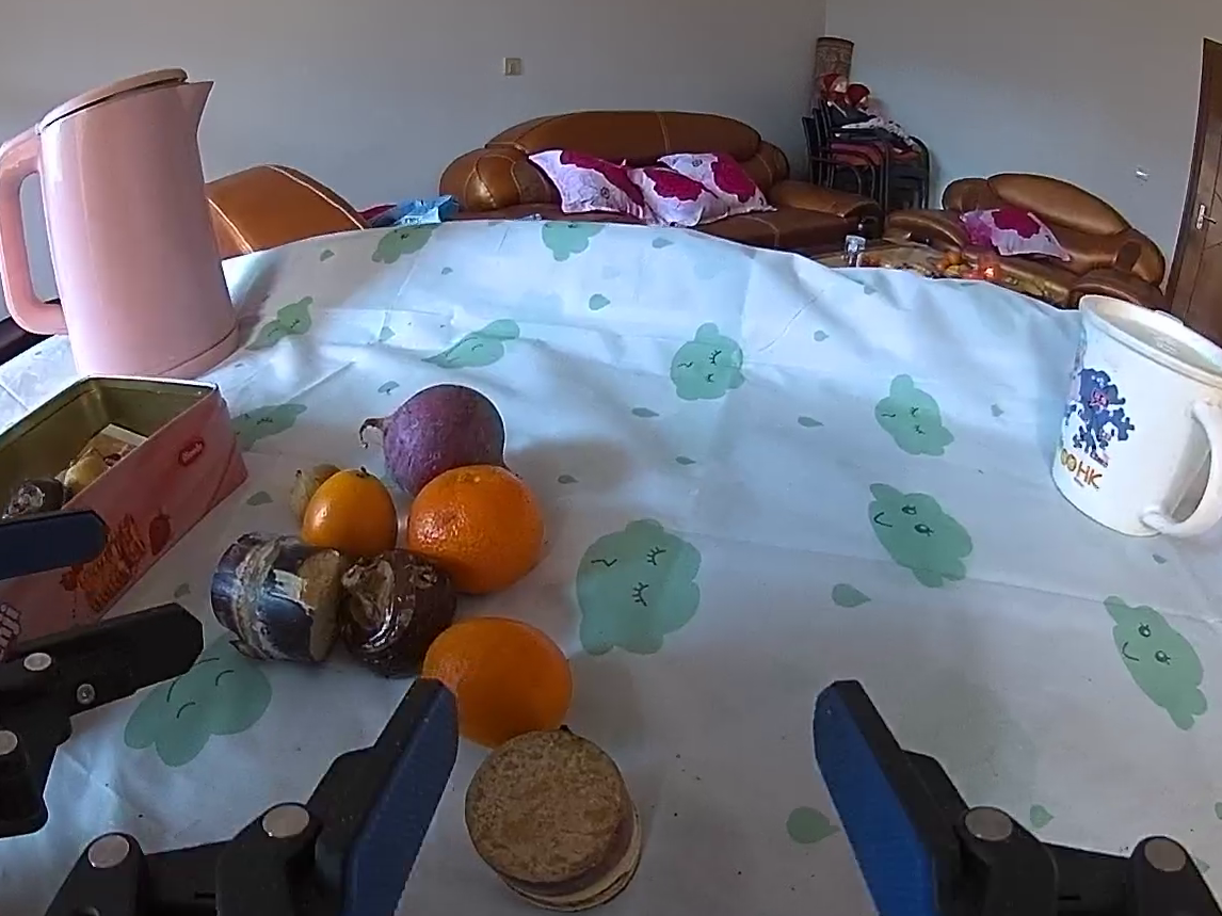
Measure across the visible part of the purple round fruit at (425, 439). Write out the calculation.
Actual size: about 4.8 cm
Endpoints: (383, 454), (499, 414)
Apparent size = sqrt((499 - 383)^2 + (454 - 414)^2) = 123 px
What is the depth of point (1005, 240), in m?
2.609
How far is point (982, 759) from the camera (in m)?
0.165
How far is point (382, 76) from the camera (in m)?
2.037
